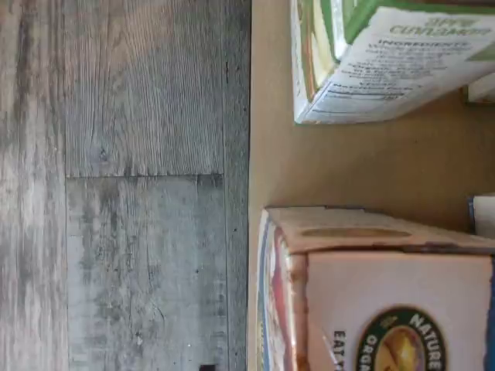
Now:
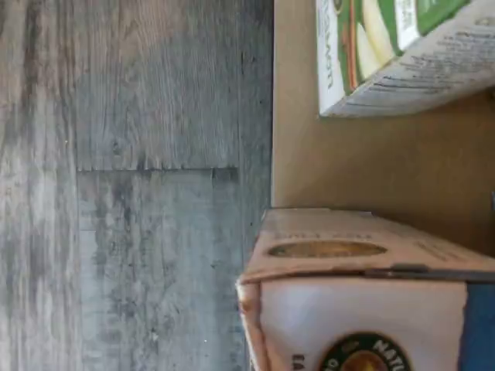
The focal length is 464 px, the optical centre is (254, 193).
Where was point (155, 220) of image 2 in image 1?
[140, 226]
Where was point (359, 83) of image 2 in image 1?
[315, 91]
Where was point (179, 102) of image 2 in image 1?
[165, 110]
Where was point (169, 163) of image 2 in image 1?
[155, 169]
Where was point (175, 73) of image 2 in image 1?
[161, 82]
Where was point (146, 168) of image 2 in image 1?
[133, 175]
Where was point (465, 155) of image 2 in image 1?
[439, 162]
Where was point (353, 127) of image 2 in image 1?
[327, 134]
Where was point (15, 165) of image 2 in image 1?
[6, 171]
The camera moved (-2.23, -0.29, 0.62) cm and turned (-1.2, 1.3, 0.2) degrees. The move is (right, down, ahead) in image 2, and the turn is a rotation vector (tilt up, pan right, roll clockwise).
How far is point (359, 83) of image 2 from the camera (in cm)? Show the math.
In image 1: (315, 91)
Lens distortion: small
Corrected for the turn = (315, 91) rotated by (1.2, -1.3, -0.2) degrees = (304, 81)
Shift in x = 304 - 359 = -55 px
Pixels from centre = 304 - 254 = 50 px
Depth = (focal length × move right - pixels from centre × move ahead) / shift = (464 × (-2.23) - 50 × 0.62) / (-55) = (-1034.72 - 31) / (-55) = -1065.72 / (-55) = 19.4 cm
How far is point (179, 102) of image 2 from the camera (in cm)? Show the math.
In image 1: (165, 110)
Lens distortion: small
Corrected for the turn = (165, 110) rotated by (1.2, -1.3, -0.2) degrees = (153, 100)
Shift in x = 153 - 179 = -26 px
Pixels from centre = 153 - 254 = -101 px
Depth = (focal length × move right - pixels from centre × move ahead) / shift = (464 × (-2.23) - (-101) × 0.62) / (-26) = (-1034.72 - (-62.62)) / (-26) = -972.1 / (-26) = 37.4 cm
